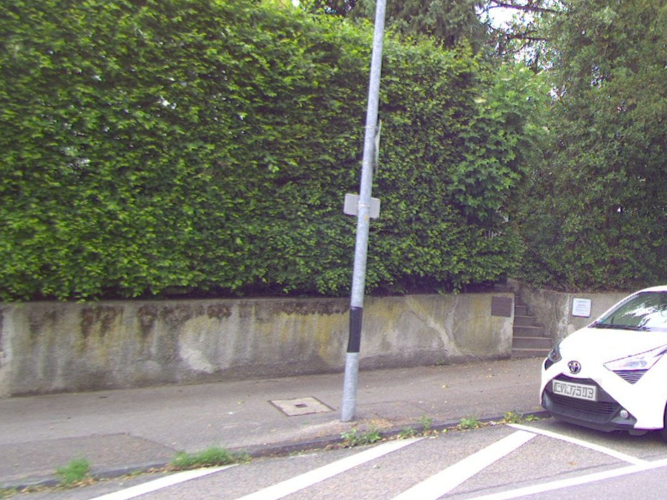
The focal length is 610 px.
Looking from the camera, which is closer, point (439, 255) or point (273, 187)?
point (273, 187)

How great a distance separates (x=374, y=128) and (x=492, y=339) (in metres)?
3.86

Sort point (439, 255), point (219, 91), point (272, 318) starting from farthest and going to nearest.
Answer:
point (439, 255) > point (272, 318) > point (219, 91)

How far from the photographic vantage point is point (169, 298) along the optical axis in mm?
8002

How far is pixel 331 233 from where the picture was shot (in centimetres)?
844

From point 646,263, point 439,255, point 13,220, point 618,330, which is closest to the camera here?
point 618,330

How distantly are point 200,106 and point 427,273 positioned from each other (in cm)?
403

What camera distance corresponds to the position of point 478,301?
9.66 m

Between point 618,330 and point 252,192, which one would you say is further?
point 252,192

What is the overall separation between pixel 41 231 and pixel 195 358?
2255mm

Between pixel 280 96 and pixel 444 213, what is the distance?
2937 millimetres

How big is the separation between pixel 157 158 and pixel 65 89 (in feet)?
3.62

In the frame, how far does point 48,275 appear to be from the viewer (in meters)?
7.84

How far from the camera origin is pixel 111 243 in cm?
755

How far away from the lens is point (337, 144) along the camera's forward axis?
832cm

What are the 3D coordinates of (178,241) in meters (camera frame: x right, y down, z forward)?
(-1.82, -0.10, 7.83)

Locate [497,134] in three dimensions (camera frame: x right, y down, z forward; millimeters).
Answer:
(2473, -1670, 8948)

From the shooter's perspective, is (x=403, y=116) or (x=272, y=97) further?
(x=403, y=116)

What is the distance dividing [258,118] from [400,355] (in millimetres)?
3828

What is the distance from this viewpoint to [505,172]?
9.70 metres

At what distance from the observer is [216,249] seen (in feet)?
26.3

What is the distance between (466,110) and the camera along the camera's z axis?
8.97 m

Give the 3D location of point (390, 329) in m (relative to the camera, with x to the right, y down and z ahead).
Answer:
(0.86, 1.14, 9.11)
